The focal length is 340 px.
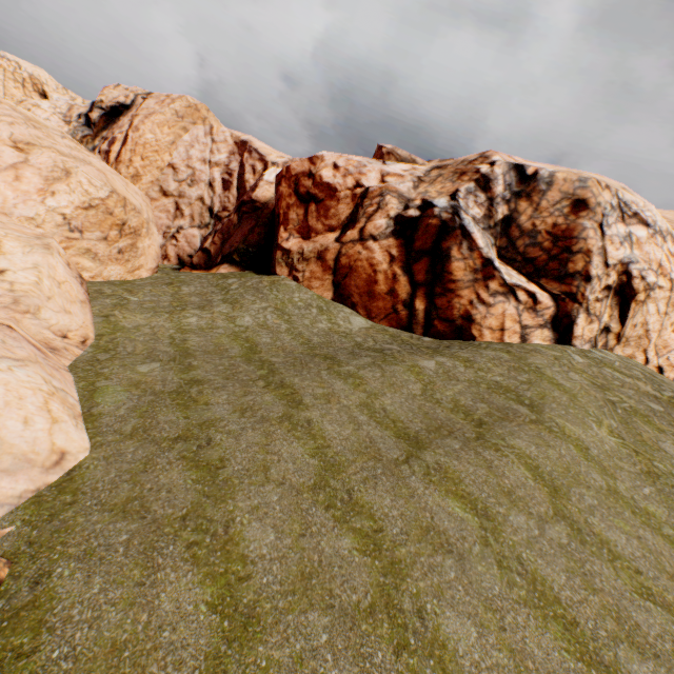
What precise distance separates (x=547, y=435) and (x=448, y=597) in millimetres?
8277

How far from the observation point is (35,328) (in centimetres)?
1253

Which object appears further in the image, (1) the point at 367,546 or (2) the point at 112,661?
(1) the point at 367,546

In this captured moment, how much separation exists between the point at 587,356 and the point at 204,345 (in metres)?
22.1

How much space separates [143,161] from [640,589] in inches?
2722

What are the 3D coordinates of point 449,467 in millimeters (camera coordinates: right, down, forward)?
(3414, 3959, 10258)

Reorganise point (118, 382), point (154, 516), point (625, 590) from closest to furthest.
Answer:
1. point (154, 516)
2. point (625, 590)
3. point (118, 382)

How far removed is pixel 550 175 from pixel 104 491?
28640mm

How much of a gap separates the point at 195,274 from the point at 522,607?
29326 mm

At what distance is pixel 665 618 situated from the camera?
7.60 m

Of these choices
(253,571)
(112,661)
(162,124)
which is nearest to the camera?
(112,661)

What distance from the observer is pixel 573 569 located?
318 inches

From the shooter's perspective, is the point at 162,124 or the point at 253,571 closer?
the point at 253,571

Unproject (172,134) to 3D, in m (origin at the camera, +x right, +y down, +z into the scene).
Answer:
(-27.16, -33.41, 55.53)

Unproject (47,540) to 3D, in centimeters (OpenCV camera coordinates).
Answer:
(-555, 391, 647)

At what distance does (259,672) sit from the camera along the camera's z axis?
514cm

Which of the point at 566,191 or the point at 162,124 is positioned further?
the point at 162,124

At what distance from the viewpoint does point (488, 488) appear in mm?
9719

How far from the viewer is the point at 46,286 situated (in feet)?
45.8

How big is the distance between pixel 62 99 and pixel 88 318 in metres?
79.4

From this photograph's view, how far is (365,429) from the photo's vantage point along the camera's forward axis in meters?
11.6

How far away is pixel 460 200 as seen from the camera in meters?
22.9

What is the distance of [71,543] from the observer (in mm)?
6461
